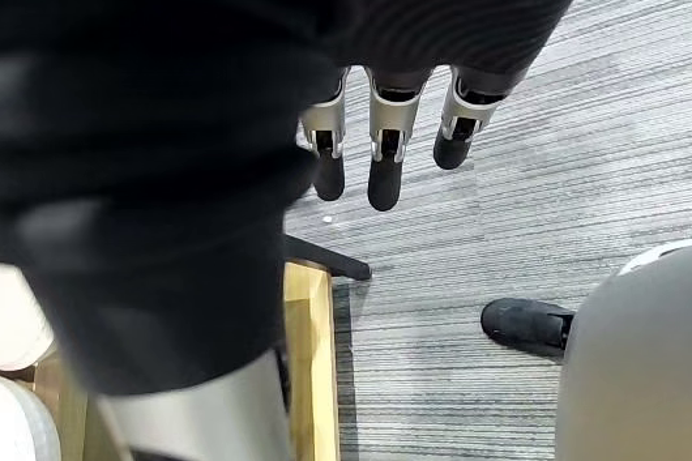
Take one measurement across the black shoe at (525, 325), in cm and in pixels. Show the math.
Actual span ≈ 6.8 cm
Opposite edges: (520, 350), (531, 299)
Apparent span = √((531 - 520)² + (350 - 299)²) = 52 px
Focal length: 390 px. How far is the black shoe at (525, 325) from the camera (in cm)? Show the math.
Depth = focal length × actual span / apparent span = 390 × 6.8 / 52 = 51.0 cm
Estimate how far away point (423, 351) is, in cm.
56.7
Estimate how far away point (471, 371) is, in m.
0.537
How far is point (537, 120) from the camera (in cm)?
57.4
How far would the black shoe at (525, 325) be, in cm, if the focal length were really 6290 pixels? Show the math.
Depth = focal length × actual span / apparent span = 6290 × 6.8 / 52 = 822.5 cm
